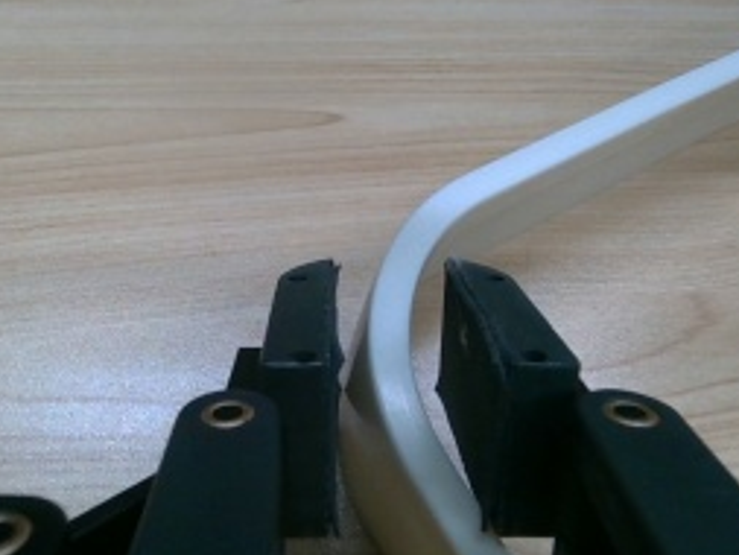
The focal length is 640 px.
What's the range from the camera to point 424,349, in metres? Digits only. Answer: 0.117
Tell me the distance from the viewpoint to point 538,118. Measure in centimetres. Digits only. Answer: 16.7
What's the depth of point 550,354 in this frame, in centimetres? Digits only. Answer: 7.6
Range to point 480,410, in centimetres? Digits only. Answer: 8.1
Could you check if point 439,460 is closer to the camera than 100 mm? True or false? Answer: true
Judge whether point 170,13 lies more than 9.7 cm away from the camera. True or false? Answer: true
